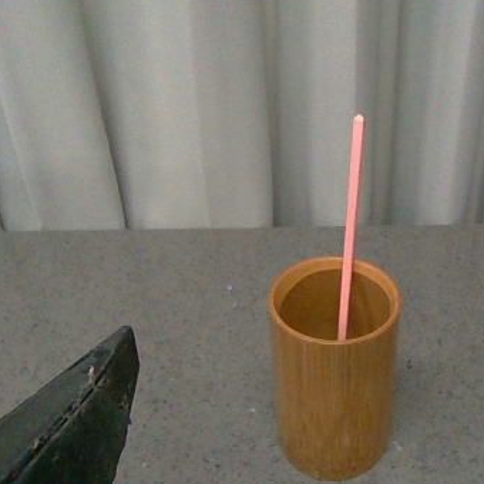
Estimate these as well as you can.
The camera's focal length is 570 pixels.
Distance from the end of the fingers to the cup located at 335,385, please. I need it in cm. Distance is 23.7 cm.
